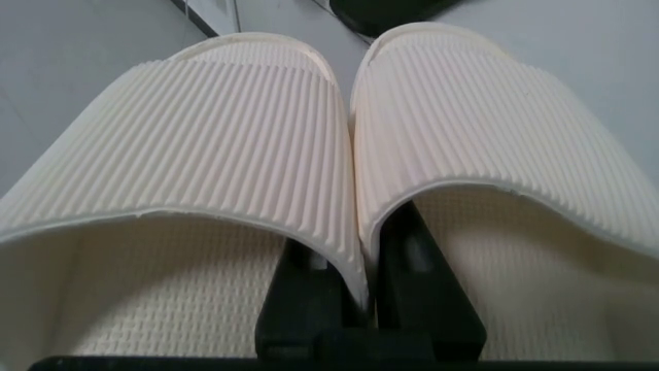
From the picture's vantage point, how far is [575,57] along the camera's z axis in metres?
0.403

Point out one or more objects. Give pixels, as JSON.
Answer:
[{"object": "white slippers", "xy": [236, 134]}]

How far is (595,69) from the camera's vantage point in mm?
395

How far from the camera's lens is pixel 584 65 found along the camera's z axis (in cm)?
40.0

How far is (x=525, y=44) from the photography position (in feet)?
1.385

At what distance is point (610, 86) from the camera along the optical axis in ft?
1.283
